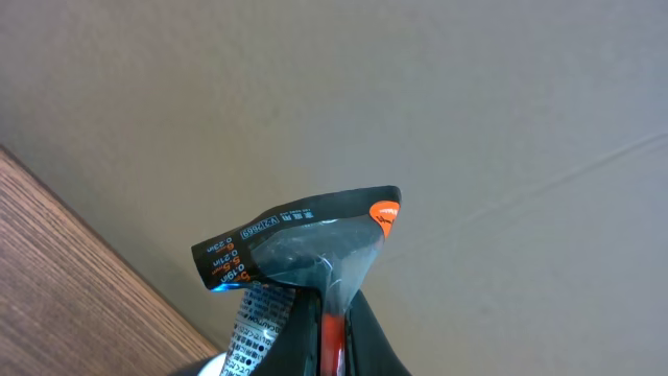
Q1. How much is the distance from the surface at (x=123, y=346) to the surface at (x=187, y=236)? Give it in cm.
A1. roughly 8.4 cm

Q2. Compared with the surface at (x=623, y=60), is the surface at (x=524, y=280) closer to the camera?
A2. no

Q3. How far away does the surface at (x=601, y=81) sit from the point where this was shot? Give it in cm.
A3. roughly 18.5 cm

